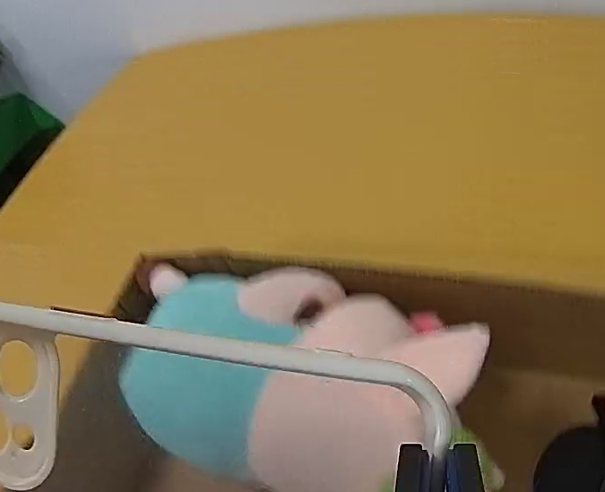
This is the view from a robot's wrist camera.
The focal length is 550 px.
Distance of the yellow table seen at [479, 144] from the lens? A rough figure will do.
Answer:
17 inches.
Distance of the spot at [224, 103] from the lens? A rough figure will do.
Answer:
24 inches.
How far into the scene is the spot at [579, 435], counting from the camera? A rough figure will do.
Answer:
9 inches.
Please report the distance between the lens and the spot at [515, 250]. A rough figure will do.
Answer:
13 inches.
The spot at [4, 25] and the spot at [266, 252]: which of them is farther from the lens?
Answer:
The spot at [4, 25].
